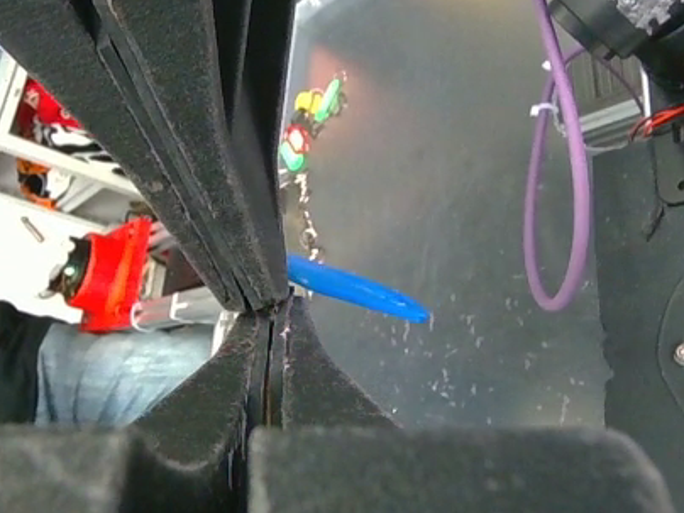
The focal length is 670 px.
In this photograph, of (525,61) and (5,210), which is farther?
(5,210)

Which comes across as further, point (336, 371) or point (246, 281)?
point (246, 281)

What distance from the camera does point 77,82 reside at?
3.63 inches

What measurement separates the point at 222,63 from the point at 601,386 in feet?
1.178

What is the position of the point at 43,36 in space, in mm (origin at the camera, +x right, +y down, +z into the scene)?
(-41, -30, 86)

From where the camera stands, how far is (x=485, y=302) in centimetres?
48.5

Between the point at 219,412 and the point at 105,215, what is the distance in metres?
2.262

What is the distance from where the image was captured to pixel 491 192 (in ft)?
1.662

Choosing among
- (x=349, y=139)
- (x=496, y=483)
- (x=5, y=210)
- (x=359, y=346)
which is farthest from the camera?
(x=5, y=210)

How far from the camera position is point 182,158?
0.340 feet

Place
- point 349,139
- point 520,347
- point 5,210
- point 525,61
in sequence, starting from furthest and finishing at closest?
point 5,210 > point 349,139 > point 525,61 > point 520,347

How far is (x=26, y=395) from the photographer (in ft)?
3.108

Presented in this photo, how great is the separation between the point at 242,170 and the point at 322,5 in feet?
2.395

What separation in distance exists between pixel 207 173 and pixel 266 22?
0.041 metres

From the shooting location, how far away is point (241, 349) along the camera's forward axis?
10.7 centimetres

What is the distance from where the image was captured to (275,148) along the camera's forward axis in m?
0.133

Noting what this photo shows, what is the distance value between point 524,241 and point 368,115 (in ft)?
0.803

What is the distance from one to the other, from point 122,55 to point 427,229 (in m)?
0.468

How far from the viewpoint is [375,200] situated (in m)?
0.611

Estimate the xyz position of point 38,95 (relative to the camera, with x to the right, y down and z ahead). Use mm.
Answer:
(-856, -452, 1797)

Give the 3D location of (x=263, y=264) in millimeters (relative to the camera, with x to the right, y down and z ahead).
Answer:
(-15, 1, 122)

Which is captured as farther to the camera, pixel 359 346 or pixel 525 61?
pixel 359 346

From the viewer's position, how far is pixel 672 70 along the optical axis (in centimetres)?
38.6
